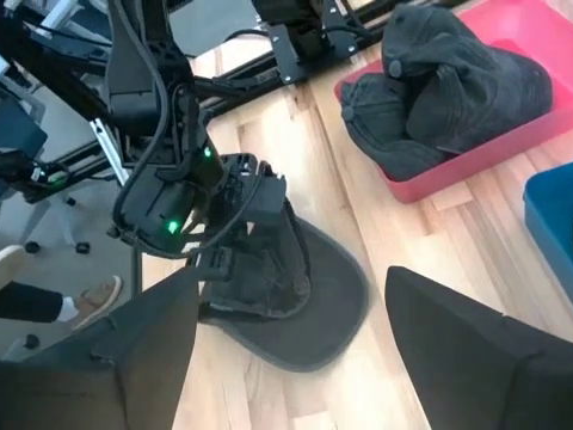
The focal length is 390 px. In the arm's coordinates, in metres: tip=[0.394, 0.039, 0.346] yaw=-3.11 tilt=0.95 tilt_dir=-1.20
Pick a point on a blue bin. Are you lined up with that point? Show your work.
Blue bin: at (560, 189)
Going straight down, the gripper lands at: (415, 393)
Gap right in the picture ≈ 0.176 m
Gap up in the picture ≈ 0.178 m
Picture right, in the arm's axes = (cos(yaw), sin(yaw)) = (cos(-3.11), sin(-3.11)) = (-1.000, -0.032)
Picture up, in the arm's axes = (-sin(yaw), cos(yaw)) = (0.032, -1.000)
Move = gap right × picture right + gap up × picture up = 0.176 × (-1.000, -0.032) + 0.178 × (0.032, -1.000) = (-0.170, -0.184) m
Goal = tip + move = (0.394, 0.039) + (-0.170, -0.184) = (0.224, -0.145) m
Length of the move = √((-0.170)² + (-0.184)²) = 0.251 m
Lined up (within 0.02 m)? 0.251 ≥ 0.02, so no
